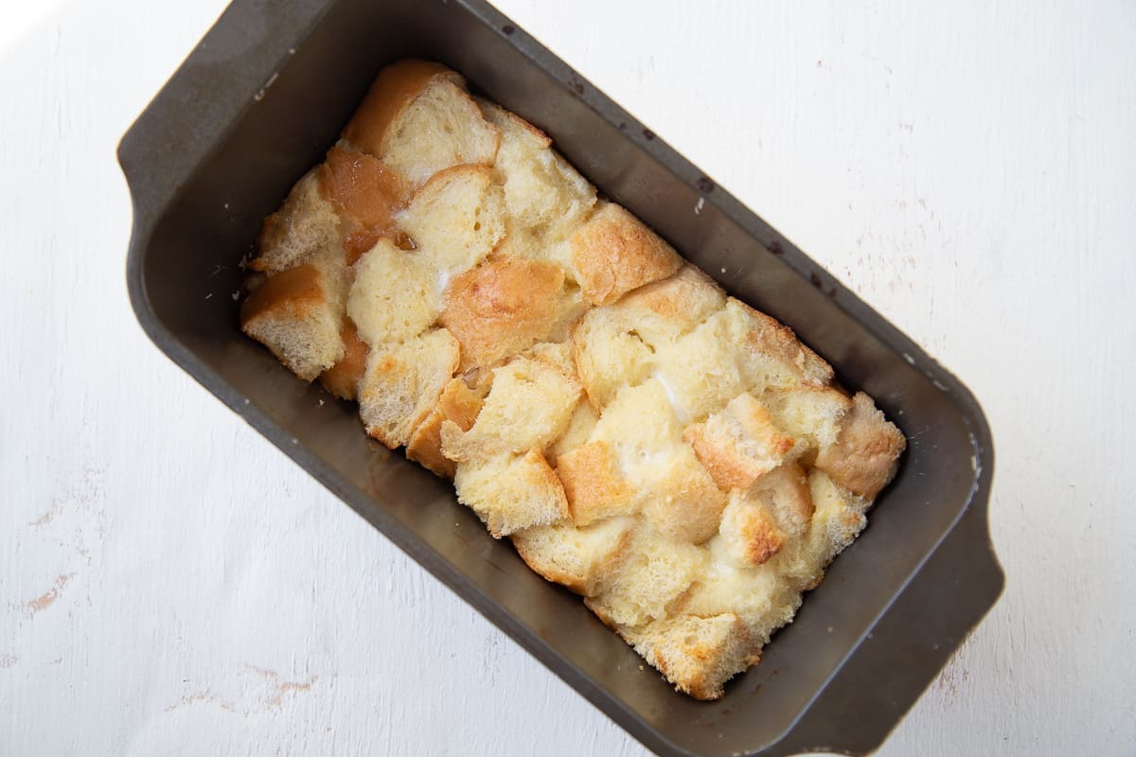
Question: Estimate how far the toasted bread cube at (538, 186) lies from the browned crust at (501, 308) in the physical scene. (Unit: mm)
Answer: That's roughly 41 millimetres.

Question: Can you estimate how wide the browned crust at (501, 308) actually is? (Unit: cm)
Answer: 3.0 centimetres, roughly.

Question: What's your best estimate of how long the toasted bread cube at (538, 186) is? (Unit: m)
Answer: Best guess, 0.054 metres.

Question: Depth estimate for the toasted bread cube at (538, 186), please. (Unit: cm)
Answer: Roughly 40.2 centimetres.

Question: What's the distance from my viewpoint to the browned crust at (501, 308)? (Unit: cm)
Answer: 40.0 centimetres.

